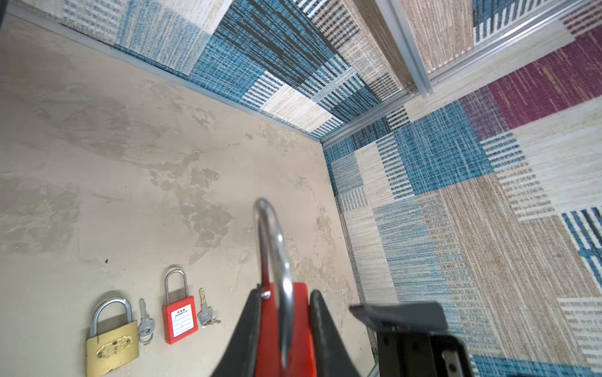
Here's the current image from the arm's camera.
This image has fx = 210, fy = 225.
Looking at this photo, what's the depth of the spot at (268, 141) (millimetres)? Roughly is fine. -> 593
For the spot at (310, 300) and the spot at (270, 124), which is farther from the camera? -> spot at (270, 124)
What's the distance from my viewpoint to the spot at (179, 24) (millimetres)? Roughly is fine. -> 364
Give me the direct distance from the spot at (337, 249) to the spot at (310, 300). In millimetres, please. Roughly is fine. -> 641
